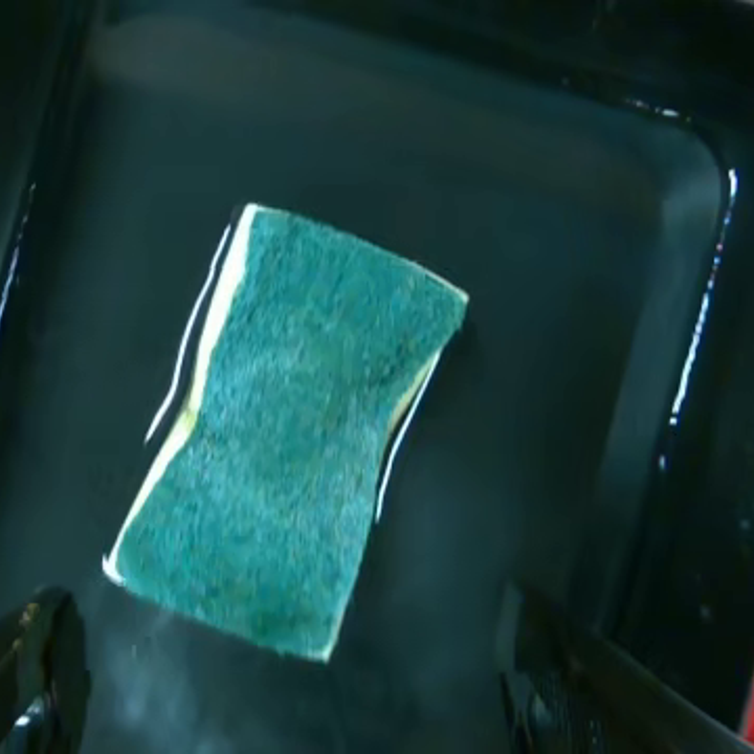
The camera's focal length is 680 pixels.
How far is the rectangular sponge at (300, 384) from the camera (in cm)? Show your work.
Real span ≈ 8.7 cm
Edge pixels: (205, 626), (357, 240)
Apparent span = √((357 - 205)² + (626 - 240)²) = 415 px
Depth = focal length × real span / apparent span = 680 × 8.7 / 415 = 14.3 cm
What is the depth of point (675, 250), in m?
0.175
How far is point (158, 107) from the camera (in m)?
0.166
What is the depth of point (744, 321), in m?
0.164
